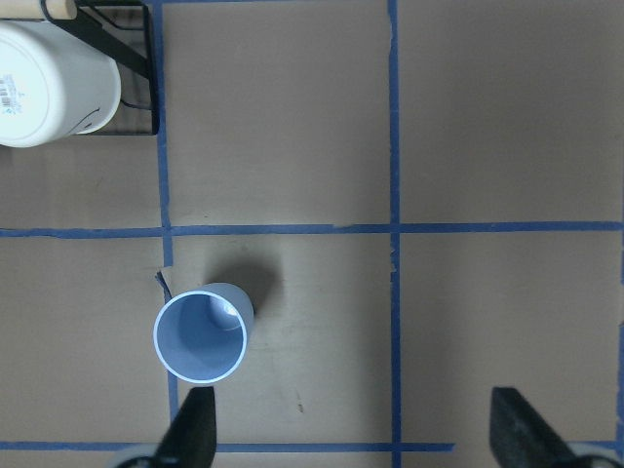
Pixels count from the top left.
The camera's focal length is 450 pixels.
**Question:** Which direction and how far sideways to align the fingertips with the cup located at (202, 329)? Tell me briefly.
**Answer:** About 0.124 metres to the left, I think.

**Question:** remaining end effector advance to the cup located at (202, 329)? Tell me briefly.
**Answer:** 0.282 metres.

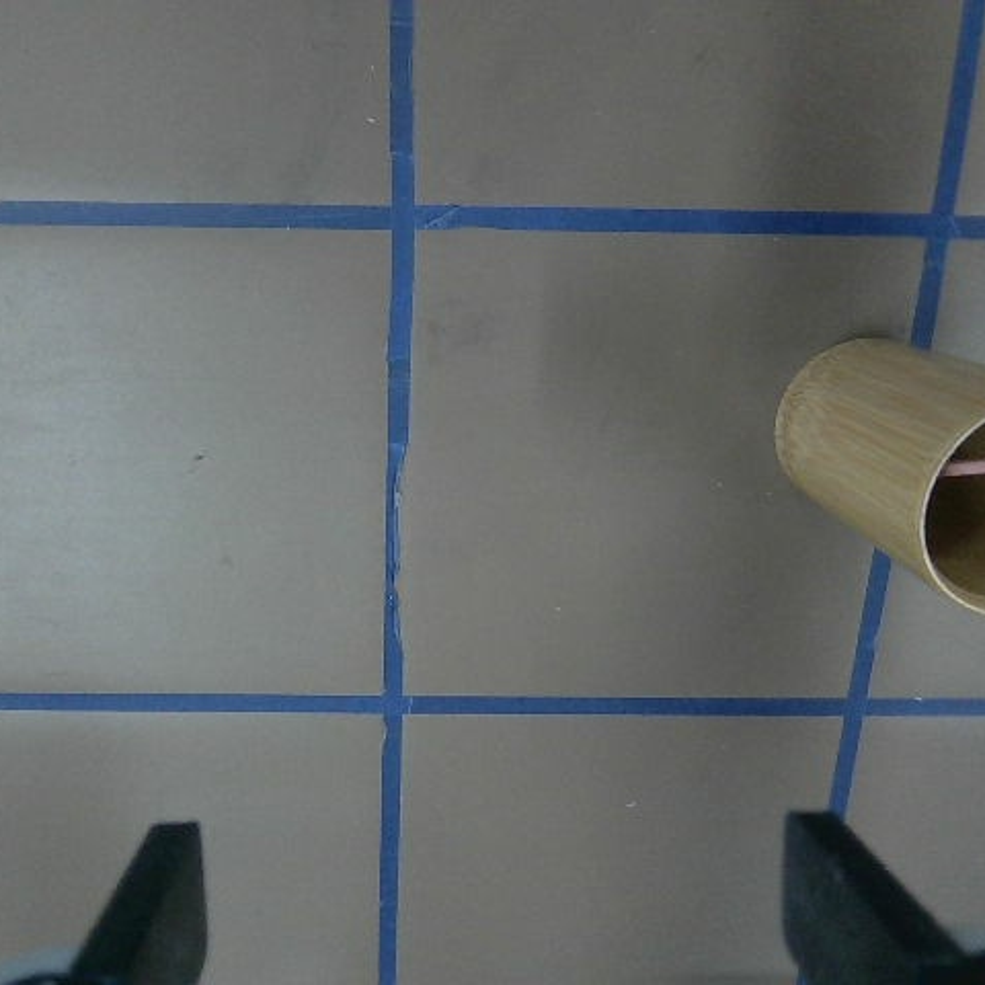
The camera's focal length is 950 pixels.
**Question:** Which direction and how far sideways to align the fingertips with the wooden cup located at (879, 411)? Tell me briefly.
**Answer:** About 0.163 metres to the right, I think.

**Question:** remaining end effector advance to the wooden cup located at (879, 411)? Tell me briefly.
**Answer:** 0.207 metres.

